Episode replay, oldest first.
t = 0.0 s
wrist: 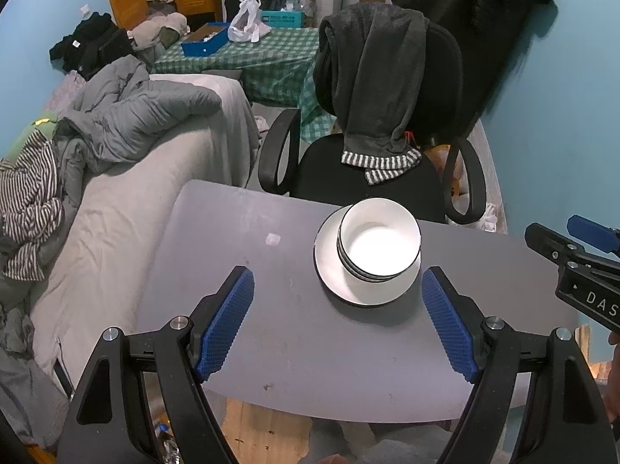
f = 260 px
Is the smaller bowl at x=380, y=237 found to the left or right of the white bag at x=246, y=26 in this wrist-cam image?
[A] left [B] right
B
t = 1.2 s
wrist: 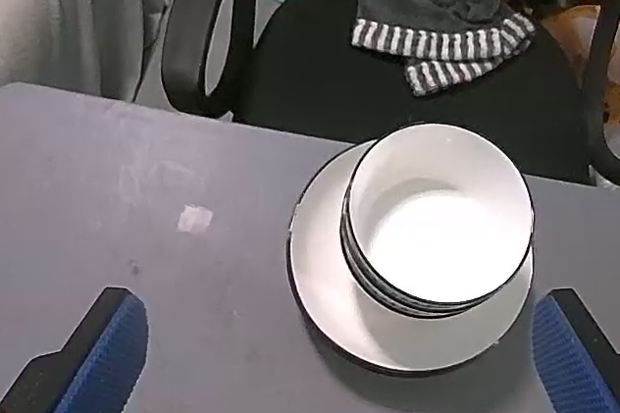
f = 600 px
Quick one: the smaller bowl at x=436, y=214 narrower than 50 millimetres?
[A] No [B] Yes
A
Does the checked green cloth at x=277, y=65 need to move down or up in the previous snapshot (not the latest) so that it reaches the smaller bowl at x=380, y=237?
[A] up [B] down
B
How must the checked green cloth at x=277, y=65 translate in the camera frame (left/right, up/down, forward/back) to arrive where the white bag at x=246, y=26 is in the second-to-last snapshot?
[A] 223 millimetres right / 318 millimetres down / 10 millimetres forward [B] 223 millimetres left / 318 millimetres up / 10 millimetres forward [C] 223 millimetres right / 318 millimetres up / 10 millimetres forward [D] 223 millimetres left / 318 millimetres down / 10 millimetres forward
B
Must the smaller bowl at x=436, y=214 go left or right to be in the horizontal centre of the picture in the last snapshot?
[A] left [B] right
A
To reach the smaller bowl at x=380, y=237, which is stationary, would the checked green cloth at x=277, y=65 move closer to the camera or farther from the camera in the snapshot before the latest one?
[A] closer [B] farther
A
